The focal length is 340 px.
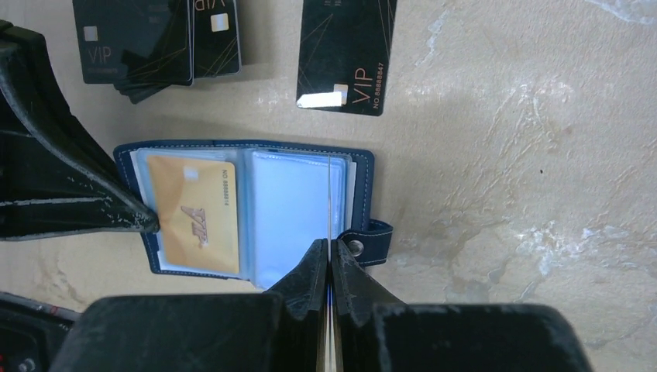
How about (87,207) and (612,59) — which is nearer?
(612,59)

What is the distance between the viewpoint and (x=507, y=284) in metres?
0.190

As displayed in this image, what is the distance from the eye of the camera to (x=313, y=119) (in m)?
0.205

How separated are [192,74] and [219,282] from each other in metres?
0.151

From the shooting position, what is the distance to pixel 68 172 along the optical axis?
0.182 meters

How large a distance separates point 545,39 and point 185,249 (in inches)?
9.55

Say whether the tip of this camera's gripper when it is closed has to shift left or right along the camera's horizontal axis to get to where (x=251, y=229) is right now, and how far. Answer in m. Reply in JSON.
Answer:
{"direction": "left", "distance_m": 0.051}

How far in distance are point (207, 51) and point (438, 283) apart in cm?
19.2

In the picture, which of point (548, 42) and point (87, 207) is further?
point (87, 207)

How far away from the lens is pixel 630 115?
6.16 inches

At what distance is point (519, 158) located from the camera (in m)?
0.175

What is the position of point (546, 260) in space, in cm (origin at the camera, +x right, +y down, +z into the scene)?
(11.5, 3.8, 18.1)

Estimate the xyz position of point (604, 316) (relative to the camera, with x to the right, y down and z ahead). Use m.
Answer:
(0.144, 0.067, 0.178)

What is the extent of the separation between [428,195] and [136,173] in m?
0.175

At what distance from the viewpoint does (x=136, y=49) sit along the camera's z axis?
203mm

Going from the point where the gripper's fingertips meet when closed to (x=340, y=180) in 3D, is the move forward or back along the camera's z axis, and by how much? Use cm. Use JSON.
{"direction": "forward", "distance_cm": 4.3}

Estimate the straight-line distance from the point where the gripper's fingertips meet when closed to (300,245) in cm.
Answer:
6.4

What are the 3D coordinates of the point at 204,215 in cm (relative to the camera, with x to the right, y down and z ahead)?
(-8.3, 1.6, 21.5)

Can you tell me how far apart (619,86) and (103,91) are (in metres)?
0.324

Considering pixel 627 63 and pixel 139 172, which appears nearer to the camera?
pixel 627 63

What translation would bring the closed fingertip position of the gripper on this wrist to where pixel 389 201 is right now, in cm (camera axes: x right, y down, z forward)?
(3.4, -1.9, 5.3)

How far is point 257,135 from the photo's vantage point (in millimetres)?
219

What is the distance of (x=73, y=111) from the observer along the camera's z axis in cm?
26.6

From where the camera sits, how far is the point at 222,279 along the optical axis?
25.3 cm

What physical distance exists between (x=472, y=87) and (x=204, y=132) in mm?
172
